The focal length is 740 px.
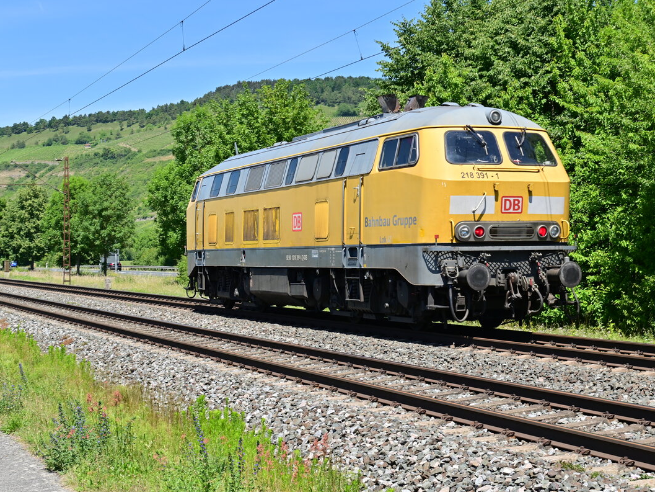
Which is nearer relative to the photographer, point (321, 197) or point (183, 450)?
point (183, 450)

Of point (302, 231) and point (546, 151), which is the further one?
point (302, 231)

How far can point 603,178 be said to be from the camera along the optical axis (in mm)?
16972

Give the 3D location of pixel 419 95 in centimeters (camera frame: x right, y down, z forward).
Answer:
(209, -339, 1673)

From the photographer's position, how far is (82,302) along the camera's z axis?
94.6 feet

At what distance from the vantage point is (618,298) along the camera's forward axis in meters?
16.5

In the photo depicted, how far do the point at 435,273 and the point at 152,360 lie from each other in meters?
5.40

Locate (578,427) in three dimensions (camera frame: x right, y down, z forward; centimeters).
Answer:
(256, 185, 750)

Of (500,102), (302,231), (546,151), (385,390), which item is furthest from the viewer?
(500,102)

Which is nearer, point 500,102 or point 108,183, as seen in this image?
point 500,102

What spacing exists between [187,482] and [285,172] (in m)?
12.5

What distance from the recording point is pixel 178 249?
2384 inches

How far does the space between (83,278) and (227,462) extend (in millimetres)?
54188

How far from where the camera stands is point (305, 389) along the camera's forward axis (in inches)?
407

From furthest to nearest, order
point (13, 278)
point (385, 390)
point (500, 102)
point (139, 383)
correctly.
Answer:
point (13, 278) > point (500, 102) > point (139, 383) > point (385, 390)

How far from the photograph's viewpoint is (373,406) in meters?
9.13

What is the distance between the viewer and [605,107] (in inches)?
700

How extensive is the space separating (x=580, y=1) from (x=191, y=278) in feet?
52.7

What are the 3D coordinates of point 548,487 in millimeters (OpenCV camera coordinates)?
(1748, 1910, 5841)

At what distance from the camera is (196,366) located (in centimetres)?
1263

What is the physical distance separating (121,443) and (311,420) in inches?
85.4

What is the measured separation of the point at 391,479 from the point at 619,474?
1887mm

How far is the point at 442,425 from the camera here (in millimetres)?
7971
